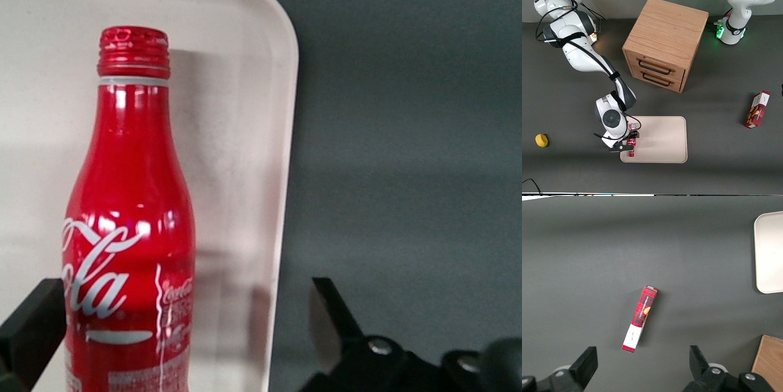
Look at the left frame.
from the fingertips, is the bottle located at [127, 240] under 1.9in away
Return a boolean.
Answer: true
